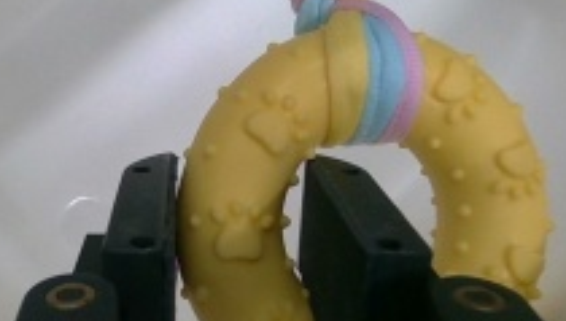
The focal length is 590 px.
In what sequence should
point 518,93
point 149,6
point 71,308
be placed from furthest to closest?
point 518,93 > point 149,6 > point 71,308

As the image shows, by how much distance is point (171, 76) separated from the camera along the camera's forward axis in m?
0.225

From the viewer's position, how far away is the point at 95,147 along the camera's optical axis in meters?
0.213

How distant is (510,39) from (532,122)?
0.035m

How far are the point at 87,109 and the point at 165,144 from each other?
0.033m

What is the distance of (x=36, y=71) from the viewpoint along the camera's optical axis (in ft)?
0.693

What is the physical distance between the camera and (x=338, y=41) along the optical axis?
0.085 meters

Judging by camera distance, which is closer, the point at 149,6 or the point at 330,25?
the point at 330,25

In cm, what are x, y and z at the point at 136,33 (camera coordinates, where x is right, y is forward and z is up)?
(-5.8, 22.5, 5.0)

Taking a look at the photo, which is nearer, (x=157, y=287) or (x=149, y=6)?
(x=157, y=287)

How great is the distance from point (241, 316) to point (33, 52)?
0.169 meters

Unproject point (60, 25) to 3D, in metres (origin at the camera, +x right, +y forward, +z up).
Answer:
(-0.086, 0.215, 0.052)

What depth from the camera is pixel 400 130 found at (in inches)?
3.50

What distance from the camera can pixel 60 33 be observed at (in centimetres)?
21.5

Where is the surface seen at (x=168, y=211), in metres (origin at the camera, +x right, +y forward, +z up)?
(-0.016, 0.081, -0.007)

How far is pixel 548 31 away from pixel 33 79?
205 millimetres

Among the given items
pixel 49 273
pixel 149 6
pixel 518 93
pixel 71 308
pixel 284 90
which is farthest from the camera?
pixel 518 93

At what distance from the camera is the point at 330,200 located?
84mm

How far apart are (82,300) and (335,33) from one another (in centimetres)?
5.1

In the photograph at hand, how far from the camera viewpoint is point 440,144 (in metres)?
0.090

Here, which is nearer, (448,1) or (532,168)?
(532,168)

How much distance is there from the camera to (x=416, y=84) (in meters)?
0.086

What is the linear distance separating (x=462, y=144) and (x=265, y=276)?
0.034 m
